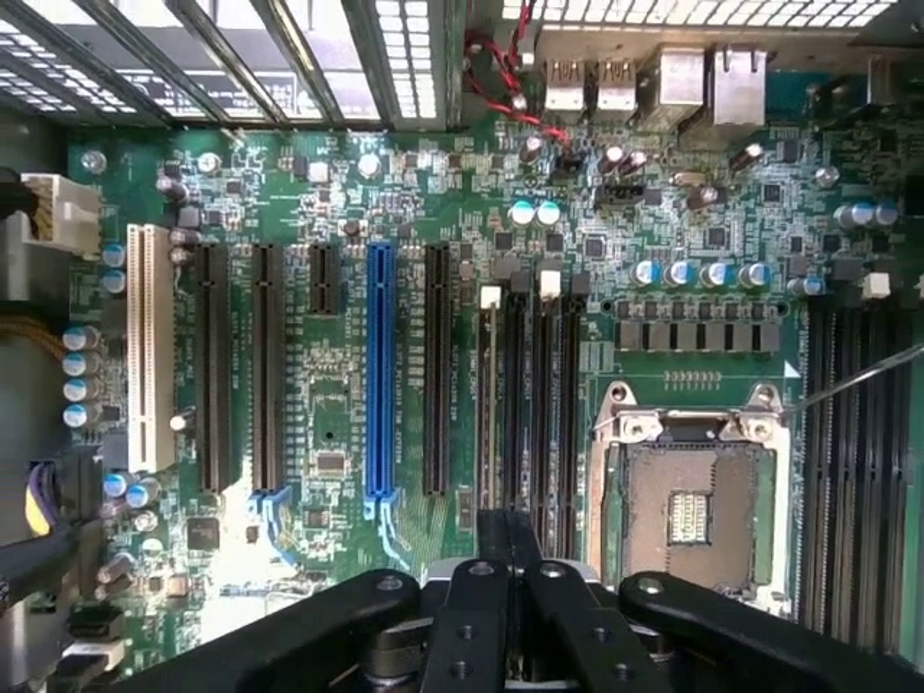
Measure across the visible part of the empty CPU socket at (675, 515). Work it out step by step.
Real span ≈ 4.9 cm
Opposite edges: (626, 514), (753, 517)
Span in the image = √((753 - 626)² + (517 - 514)²) = 127 px
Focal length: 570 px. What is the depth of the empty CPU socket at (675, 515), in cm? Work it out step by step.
Distance = focal length × real span / span in the image = 570 × 4.9 / 127 = 22.0 cm
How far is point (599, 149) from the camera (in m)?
0.208
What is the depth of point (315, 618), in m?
0.091
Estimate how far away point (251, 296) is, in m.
0.208
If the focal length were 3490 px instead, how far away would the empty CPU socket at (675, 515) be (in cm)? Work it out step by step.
Distance = focal length × real span / span in the image = 3490 × 4.9 / 127 = 134.7 cm
